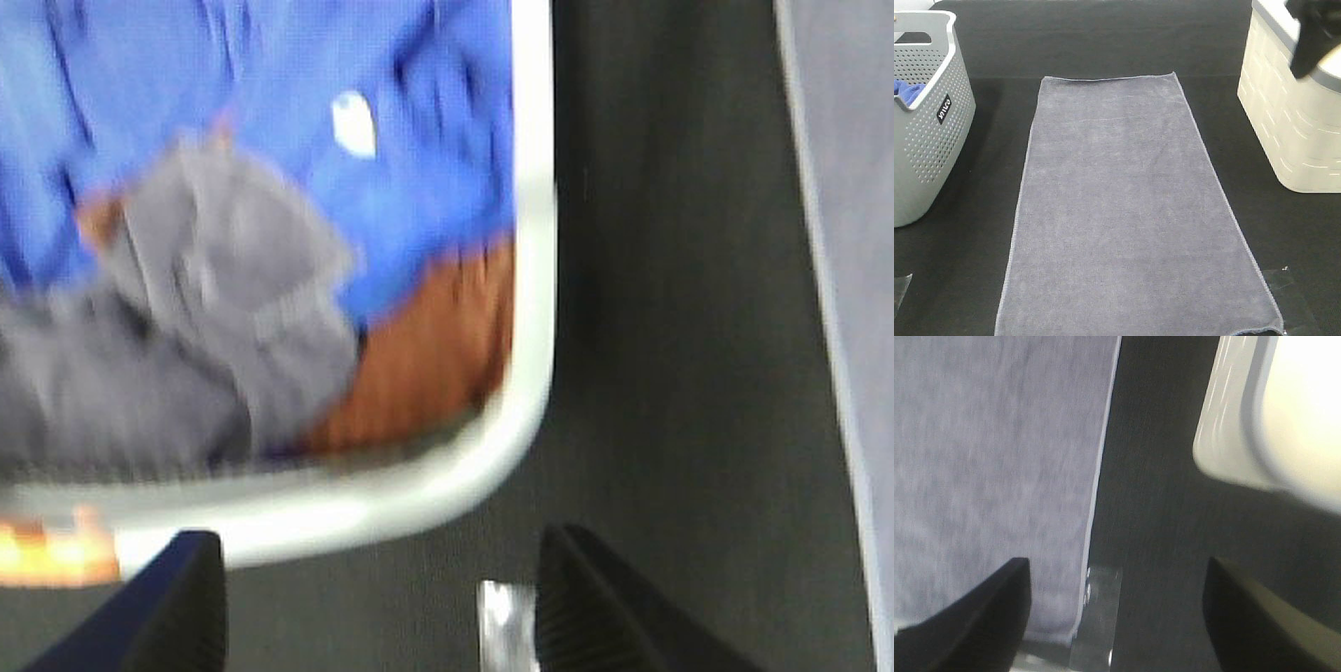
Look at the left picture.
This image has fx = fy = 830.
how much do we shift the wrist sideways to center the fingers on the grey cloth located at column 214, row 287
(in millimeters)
I'd say 62mm to the left.
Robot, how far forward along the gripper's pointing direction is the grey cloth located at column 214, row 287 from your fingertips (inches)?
Around 8.7in to go.
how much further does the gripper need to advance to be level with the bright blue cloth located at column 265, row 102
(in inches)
9.8in ahead.
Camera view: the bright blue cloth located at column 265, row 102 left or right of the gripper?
Pretty sure it's left.
